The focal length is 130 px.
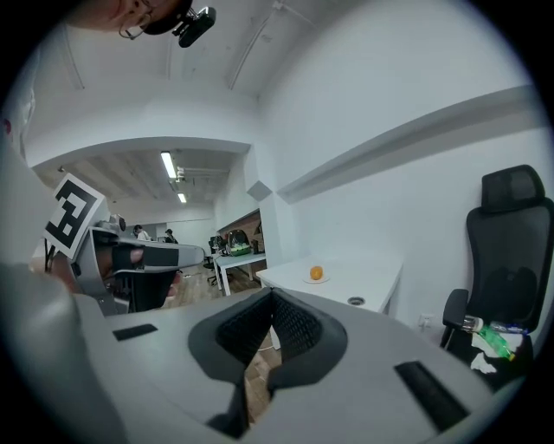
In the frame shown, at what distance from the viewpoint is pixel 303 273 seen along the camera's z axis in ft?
2.63

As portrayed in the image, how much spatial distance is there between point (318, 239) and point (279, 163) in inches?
34.32

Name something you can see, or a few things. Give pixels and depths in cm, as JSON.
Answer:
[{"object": "food", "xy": [316, 271], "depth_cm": 65.8}]

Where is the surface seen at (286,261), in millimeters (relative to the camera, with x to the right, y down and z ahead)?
(119, 416, 1381)

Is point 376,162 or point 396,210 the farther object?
point 376,162

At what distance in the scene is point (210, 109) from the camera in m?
1.22

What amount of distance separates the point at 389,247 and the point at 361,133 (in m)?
0.71

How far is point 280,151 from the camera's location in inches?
49.41

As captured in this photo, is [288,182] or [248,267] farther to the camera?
[248,267]

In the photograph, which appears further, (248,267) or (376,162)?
(248,267)

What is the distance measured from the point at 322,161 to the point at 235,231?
155.4cm

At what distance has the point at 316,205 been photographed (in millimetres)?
1156

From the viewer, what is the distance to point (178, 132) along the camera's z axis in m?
1.03

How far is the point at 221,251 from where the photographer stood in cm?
207.6

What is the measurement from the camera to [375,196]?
0.72m

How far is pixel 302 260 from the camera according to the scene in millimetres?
1105

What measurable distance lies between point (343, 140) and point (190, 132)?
1487 millimetres

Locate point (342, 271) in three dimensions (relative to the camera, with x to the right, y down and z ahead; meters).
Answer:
(0.396, 0.291, 0.705)
